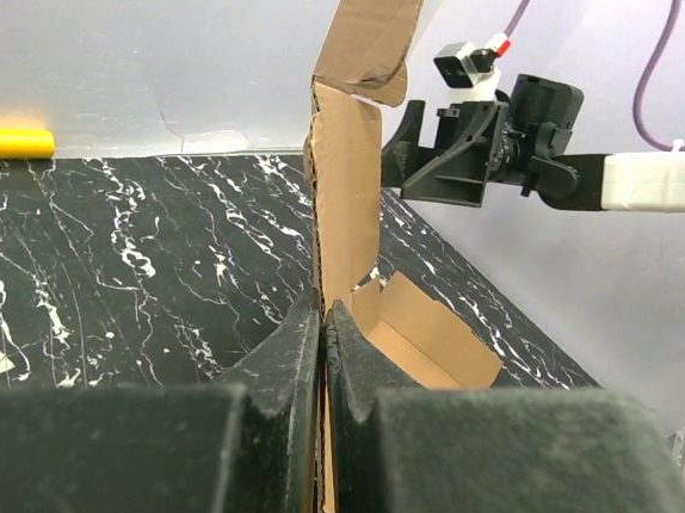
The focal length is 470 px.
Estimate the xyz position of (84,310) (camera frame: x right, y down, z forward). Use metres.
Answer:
(-0.226, 0.047, 0.399)

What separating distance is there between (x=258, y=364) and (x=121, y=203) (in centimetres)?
49.8

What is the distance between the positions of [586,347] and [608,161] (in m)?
0.404

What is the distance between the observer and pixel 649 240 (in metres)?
0.691

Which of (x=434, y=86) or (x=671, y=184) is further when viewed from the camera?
(x=434, y=86)

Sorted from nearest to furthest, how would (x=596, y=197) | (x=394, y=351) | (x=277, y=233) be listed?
1. (x=596, y=197)
2. (x=394, y=351)
3. (x=277, y=233)

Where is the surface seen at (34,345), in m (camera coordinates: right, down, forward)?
(-0.241, 0.070, 0.356)

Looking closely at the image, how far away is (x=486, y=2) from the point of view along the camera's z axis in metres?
0.786

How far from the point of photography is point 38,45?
46.3cm

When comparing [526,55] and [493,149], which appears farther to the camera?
[526,55]

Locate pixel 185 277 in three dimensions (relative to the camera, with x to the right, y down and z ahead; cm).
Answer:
(-16.4, 2.2, 48.5)

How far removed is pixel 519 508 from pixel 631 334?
828mm

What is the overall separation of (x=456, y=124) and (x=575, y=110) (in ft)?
0.443

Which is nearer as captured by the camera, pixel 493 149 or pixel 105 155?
pixel 493 149

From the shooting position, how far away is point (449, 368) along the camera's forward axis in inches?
21.65

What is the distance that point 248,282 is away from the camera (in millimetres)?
525

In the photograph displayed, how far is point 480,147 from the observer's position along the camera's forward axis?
0.462 m

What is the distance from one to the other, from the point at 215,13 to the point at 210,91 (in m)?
0.107

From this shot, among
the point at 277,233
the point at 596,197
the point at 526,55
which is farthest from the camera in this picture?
the point at 526,55

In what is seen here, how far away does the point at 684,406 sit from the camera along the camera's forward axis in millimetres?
703

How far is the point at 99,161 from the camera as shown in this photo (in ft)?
1.834

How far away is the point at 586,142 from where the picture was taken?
727 mm

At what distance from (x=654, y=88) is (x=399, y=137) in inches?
16.79
